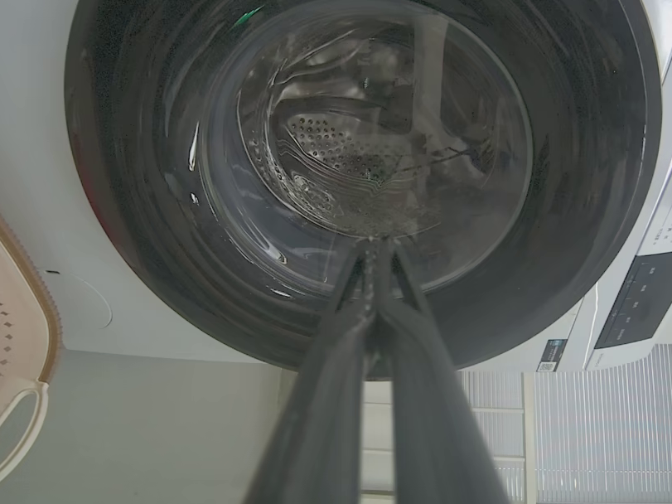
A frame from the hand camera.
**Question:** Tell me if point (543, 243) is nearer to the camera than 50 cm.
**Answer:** Yes.

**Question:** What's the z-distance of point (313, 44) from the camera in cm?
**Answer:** 34.5 cm.

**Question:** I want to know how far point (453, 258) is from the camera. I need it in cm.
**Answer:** 42.7 cm.

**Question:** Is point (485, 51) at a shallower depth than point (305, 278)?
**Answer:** Yes.

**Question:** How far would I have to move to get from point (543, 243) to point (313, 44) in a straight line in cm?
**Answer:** 27.5 cm.

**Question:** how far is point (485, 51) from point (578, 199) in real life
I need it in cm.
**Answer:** 14.9 cm.

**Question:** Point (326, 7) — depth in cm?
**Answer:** 30.3 cm.

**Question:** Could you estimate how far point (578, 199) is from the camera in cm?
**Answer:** 32.7 cm.

